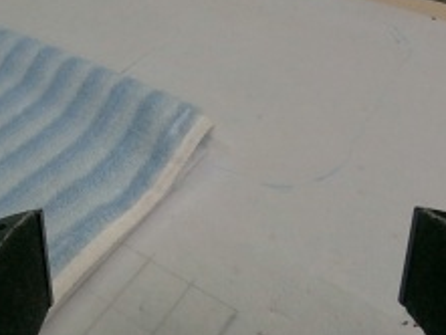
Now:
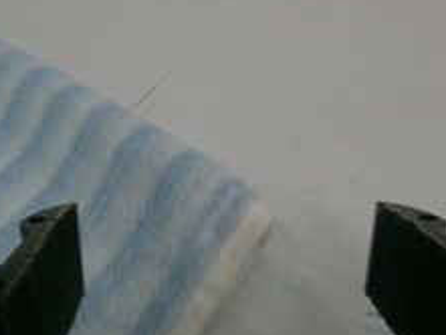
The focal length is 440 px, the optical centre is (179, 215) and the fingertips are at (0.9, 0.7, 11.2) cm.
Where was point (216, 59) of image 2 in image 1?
[177, 45]
